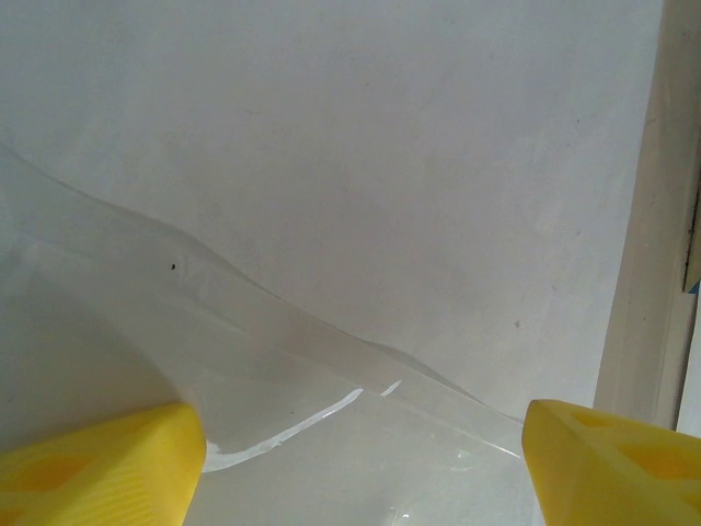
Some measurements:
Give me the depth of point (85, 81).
Around 0.071 m.
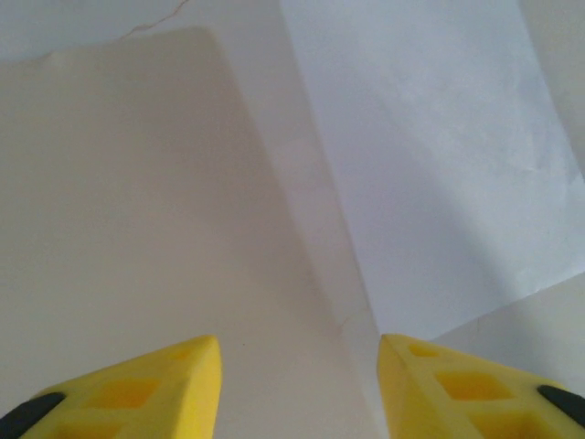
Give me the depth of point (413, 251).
Around 0.239 m.
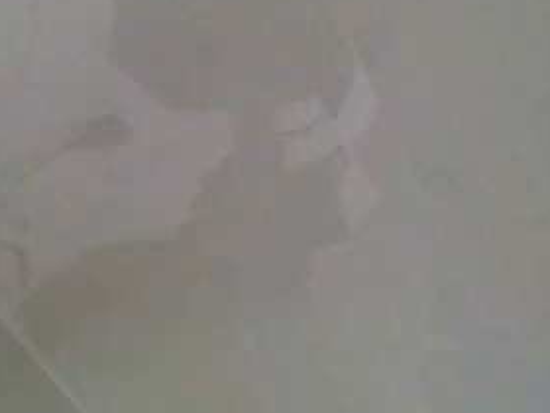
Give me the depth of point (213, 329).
Around 0.117 m.
